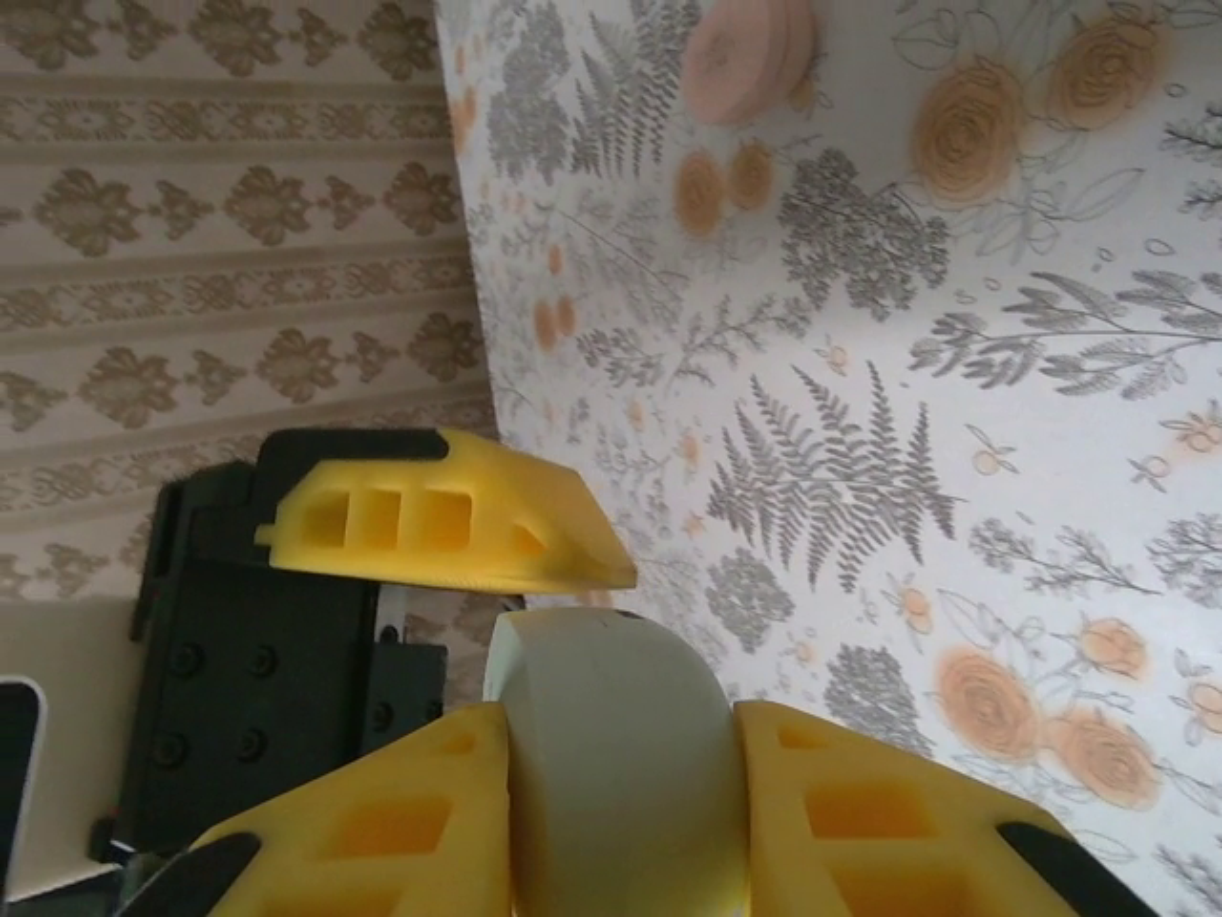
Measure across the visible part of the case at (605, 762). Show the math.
Physical size: about 2.4 cm
Edges: (510, 765), (739, 760)
Size in pixels = sqrt((739 - 510)^2 + (765 - 760)^2) = 229 px
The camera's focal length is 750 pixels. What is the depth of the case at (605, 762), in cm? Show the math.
Distance from the camera = focal length * physical size / size in pixels = 750 * 2.4 / 229 = 7.9 cm
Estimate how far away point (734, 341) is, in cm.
35.5
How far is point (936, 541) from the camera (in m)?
0.271
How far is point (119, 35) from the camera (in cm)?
59.5
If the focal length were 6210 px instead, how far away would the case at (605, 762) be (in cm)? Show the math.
Distance from the camera = focal length * physical size / size in pixels = 6210 * 2.4 / 229 = 65.1 cm
